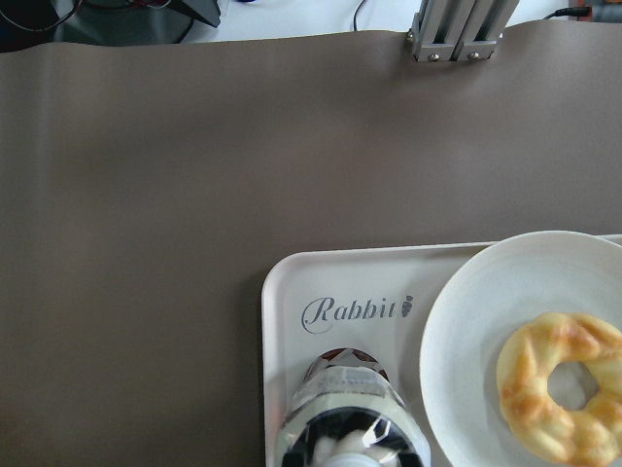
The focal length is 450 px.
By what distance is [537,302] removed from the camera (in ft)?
1.12

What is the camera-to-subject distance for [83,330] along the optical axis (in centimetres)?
36.3

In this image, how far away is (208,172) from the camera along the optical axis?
15.00 inches

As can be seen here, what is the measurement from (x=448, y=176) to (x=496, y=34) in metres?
0.12

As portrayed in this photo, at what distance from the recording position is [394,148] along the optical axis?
37.5 cm

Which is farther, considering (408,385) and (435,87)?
(435,87)

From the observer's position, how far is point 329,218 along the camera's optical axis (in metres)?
0.37

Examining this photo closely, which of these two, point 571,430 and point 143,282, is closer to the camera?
point 571,430

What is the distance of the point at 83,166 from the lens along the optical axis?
0.39 metres

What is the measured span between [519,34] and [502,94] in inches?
2.28

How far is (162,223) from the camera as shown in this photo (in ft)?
1.23

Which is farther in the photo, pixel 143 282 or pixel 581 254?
pixel 143 282

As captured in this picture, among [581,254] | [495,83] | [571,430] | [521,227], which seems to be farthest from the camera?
[495,83]

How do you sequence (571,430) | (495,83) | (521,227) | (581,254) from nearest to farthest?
(571,430), (581,254), (521,227), (495,83)

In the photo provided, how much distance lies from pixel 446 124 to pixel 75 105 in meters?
0.33

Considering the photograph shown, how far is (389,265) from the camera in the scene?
0.36m

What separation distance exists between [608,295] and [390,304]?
161mm

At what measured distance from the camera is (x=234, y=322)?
35.7cm

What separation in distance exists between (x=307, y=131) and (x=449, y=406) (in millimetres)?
243

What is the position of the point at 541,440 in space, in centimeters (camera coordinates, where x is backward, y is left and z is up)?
(-30.1, -15.4, -14.0)

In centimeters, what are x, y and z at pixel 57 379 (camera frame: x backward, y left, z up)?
(-35.7, 20.3, -11.8)

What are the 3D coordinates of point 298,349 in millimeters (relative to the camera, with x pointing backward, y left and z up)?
(-349, 10, -91)

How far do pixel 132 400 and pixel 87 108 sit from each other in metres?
0.25
